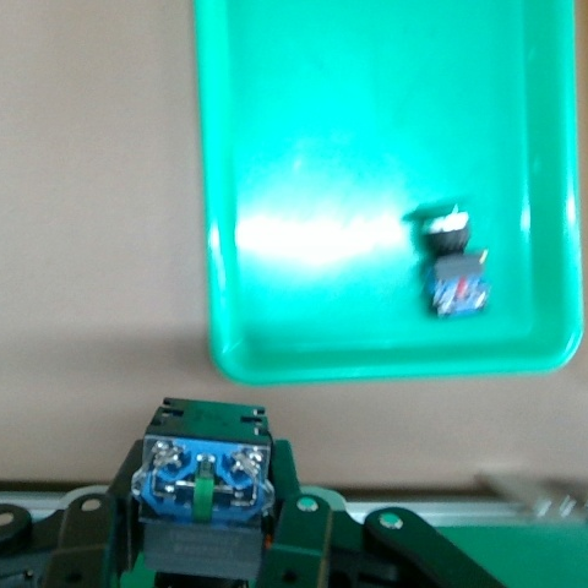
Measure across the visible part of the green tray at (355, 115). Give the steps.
Actual span: about 25.2 cm
Edge pixels: (205, 192), (576, 181)
Span in pixels = sqrt((576 - 205)^2 + (192 - 181)^2) = 371 px
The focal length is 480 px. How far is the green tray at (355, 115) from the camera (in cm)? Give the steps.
Distance from the camera = focal length * actual span / span in pixels = 480 * 25.2 / 371 = 32.6 cm
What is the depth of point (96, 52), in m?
0.35
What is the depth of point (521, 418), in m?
0.35
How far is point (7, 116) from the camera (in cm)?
35.4
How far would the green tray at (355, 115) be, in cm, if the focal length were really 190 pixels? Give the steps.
Distance from the camera = focal length * actual span / span in pixels = 190 * 25.2 / 371 = 12.9 cm
